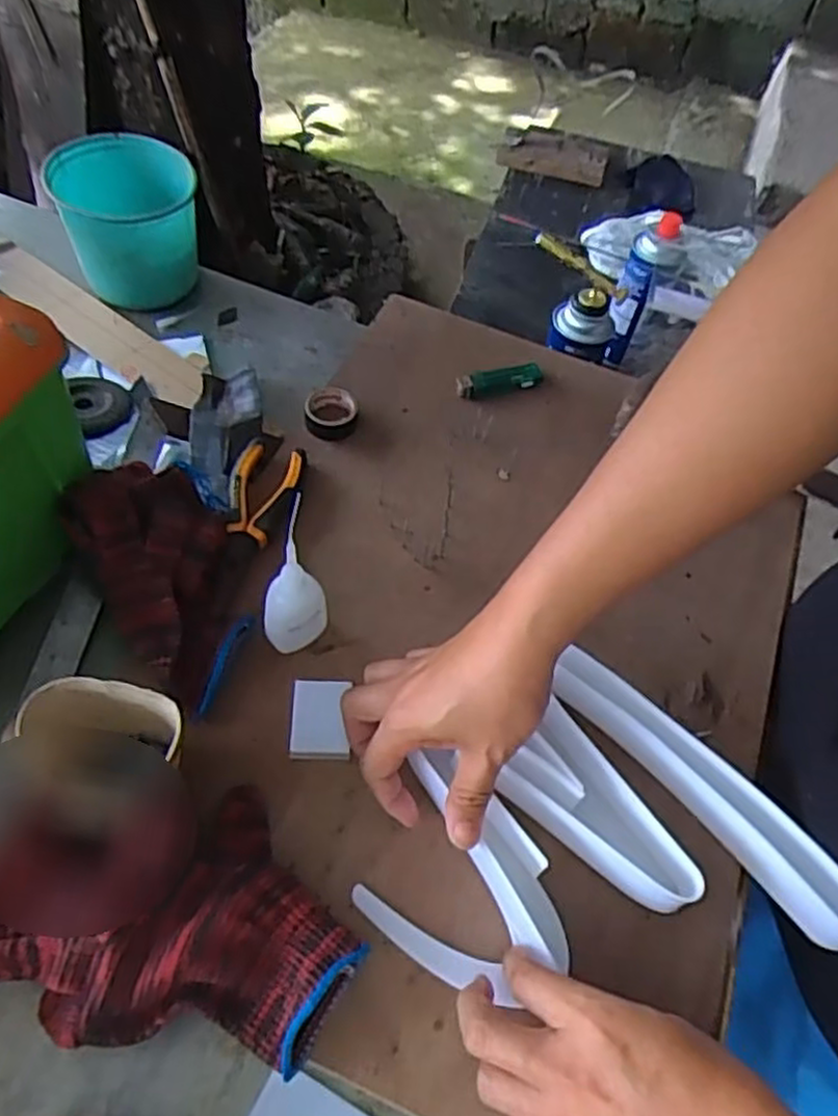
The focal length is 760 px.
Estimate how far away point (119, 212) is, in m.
0.661
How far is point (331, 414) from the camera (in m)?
0.638
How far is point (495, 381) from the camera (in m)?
0.681
